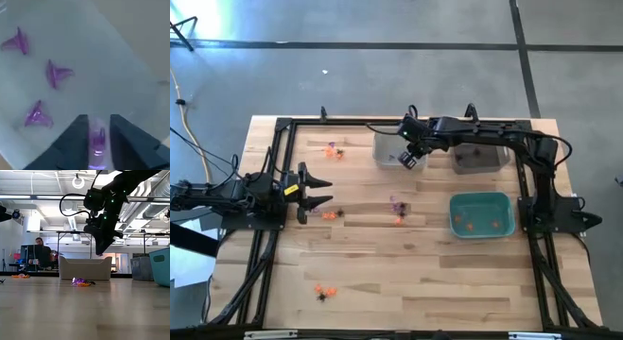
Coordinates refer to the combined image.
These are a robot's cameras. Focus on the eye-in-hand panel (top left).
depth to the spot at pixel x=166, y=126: 17.1 centimetres.
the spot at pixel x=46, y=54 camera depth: 20.1 centimetres.
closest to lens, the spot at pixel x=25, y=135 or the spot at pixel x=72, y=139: The spot at pixel x=72, y=139.
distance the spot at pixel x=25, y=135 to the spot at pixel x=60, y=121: 3.1 centimetres.
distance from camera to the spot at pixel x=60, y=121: 19.8 centimetres.
